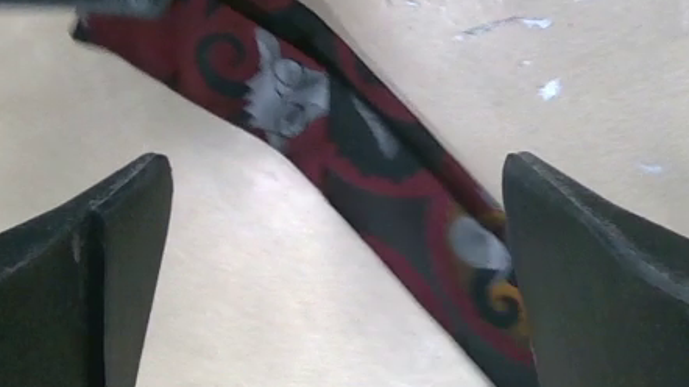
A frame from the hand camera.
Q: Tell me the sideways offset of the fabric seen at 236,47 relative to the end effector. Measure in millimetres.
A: left by 33 mm
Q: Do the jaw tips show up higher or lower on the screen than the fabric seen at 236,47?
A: lower
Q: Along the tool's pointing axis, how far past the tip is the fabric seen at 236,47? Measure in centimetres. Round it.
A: 7 cm
